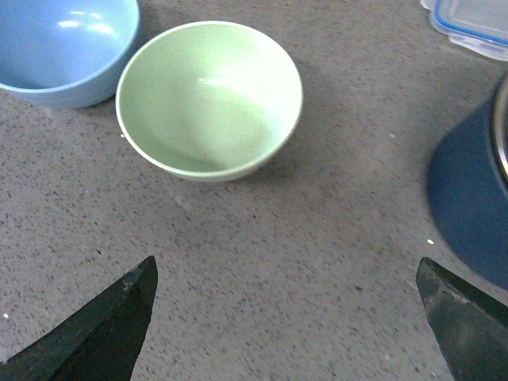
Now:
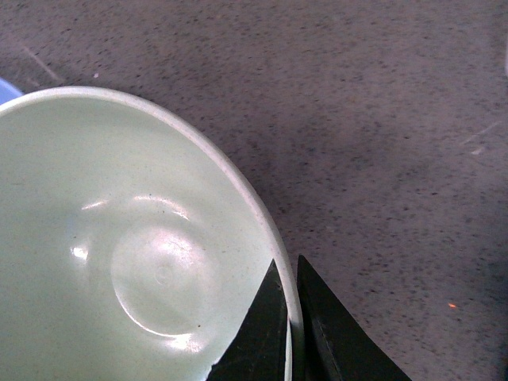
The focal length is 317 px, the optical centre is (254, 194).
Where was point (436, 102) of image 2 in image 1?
[379, 20]
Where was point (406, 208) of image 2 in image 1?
[359, 77]
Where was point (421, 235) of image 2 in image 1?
[370, 93]
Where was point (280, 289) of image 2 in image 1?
on the gripper
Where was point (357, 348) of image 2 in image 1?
on the gripper
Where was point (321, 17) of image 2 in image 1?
out of view
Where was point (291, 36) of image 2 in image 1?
out of view
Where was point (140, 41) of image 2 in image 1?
out of view
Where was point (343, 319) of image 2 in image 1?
on the gripper
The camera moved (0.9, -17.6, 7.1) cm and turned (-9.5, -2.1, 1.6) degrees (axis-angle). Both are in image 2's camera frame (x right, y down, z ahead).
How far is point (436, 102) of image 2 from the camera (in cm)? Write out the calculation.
In image 1: (379, 20)
Lens distortion: small
With the camera's turn undone = (379, 20) rotated by (9.5, 2.1, -1.6) degrees = (402, -64)
Parallax in y = -64 - 102 = -166 px
Pixels from centre = -64 - 194 = -258 px
Depth = (focal length * move down - pixels from centre * move ahead) / parallax = (317 * (-17.6) - (-258) * 7.1) / (-166) = (-5579.2 - (-1831.8)) / (-166) = -3747.4 / (-166) = 22.6 cm
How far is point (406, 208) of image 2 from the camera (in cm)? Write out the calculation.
In image 1: (359, 77)
Lens distortion: small
With the camera's turn undone = (359, 77) rotated by (9.5, 2.1, -1.6) degrees = (377, 7)
Parallax in y = 7 - 208 = -201 px
Pixels from centre = 7 - 194 = -187 px
Depth = (focal length * move down - pixels from centre * move ahead) / parallax = (317 * (-17.6) - (-187) * 7.1) / (-201) = (-5579.2 - (-1327.7)) / (-201) = -4251.5 / (-201) = 21.2 cm
